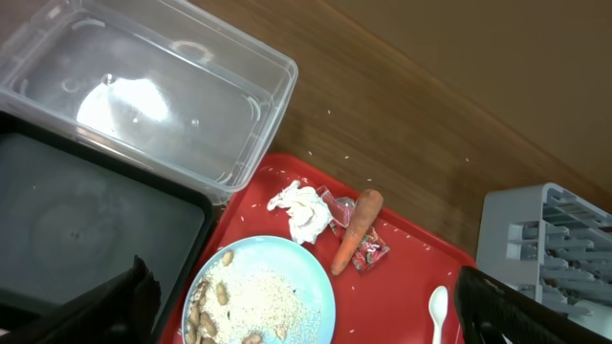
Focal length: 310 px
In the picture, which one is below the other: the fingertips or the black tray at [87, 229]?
the fingertips
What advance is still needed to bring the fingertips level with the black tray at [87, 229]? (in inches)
~9 inches
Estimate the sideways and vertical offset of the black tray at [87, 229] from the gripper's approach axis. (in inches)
10 inches left, 6 inches down
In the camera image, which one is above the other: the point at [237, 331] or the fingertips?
the fingertips
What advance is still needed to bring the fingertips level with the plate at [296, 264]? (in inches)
~10 inches
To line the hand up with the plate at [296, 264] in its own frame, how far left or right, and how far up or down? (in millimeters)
13 millimeters left, 217 millimeters down
